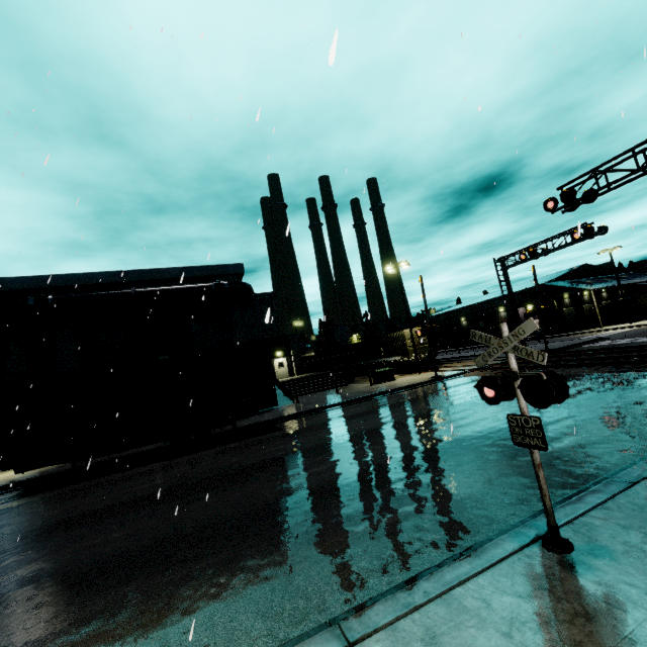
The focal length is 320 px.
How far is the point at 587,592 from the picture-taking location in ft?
10.8

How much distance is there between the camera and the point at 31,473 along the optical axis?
51.6ft

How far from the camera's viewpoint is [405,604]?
3.55 metres

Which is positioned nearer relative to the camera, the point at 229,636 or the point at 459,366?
the point at 229,636

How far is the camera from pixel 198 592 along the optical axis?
4852mm

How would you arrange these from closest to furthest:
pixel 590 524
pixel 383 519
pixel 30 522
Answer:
pixel 590 524 < pixel 383 519 < pixel 30 522

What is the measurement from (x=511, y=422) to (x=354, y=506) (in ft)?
12.6

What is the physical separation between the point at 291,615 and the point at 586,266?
6865cm

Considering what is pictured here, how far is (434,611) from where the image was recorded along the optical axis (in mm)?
3414

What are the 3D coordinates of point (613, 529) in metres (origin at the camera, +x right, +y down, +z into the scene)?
(3.71, 2.64, 4.15)

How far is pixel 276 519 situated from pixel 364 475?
2506 mm

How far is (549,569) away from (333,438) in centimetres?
938

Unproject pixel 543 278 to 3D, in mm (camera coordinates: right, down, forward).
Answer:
(38912, -7961, 57250)

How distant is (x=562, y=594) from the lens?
3316 mm

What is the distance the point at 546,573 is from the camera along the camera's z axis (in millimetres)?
3631

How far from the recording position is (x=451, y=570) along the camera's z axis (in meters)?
3.92

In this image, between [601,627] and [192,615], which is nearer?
[601,627]

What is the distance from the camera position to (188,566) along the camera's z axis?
5605mm

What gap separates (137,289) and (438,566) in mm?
21171

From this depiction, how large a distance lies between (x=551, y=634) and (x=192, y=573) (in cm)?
508

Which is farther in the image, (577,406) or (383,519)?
(577,406)

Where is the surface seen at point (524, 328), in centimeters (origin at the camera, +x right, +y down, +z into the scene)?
(246, 6, 396)

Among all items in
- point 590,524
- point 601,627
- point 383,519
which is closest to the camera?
point 601,627
